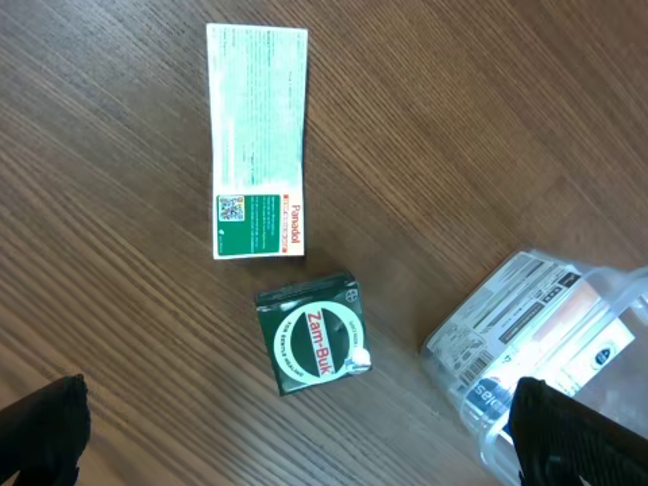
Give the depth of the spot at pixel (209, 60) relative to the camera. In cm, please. 21.3 centimetres from the camera.
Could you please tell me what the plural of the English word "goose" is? Geese.
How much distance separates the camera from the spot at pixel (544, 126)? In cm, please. Somewhere near 29.5 centimetres.
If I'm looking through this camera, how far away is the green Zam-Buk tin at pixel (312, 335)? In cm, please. 26.1 centimetres or so.
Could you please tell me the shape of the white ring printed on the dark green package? Circular.
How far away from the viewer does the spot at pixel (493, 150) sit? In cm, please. Approximately 29.0 centimetres.
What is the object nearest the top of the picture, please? It is a white and green Panadol package.
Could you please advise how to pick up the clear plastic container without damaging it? Grip it gently, without squeezing hard.
